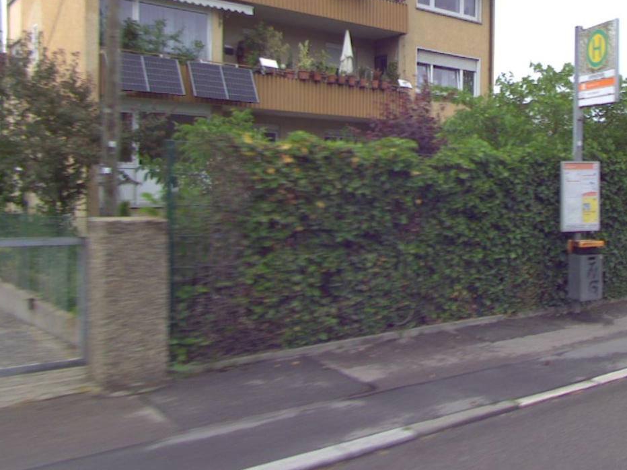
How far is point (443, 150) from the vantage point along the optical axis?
7054 mm

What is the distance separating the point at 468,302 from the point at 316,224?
223 cm

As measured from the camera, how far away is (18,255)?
544cm

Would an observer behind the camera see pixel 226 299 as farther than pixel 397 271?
No

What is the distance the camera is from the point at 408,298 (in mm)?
6858

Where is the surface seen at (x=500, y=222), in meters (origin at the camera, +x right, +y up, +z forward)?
(2.18, 0.13, 7.60)

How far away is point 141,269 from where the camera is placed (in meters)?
5.43

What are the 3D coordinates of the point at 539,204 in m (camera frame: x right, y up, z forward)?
(2.74, 0.35, 7.85)

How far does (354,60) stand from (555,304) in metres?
15.5

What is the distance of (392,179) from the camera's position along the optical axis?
668 cm

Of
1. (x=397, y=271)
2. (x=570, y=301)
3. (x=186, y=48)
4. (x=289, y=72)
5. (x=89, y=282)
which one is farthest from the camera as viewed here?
(x=289, y=72)

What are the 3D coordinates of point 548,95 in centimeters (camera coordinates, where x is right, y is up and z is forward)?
(319, 183, 867)

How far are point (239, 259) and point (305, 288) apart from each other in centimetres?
66

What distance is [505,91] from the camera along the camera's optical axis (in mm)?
11014

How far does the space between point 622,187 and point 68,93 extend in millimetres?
11443

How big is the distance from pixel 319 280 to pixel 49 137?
8.69 metres

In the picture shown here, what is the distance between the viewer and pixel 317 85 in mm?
19347

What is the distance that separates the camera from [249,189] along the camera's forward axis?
598 cm

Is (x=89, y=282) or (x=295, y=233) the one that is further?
(x=295, y=233)

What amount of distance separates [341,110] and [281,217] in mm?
14367

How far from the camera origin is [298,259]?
6135mm

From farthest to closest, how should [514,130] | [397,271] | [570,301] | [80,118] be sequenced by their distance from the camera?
[80,118] > [514,130] > [570,301] > [397,271]

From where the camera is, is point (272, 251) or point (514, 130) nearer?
point (272, 251)
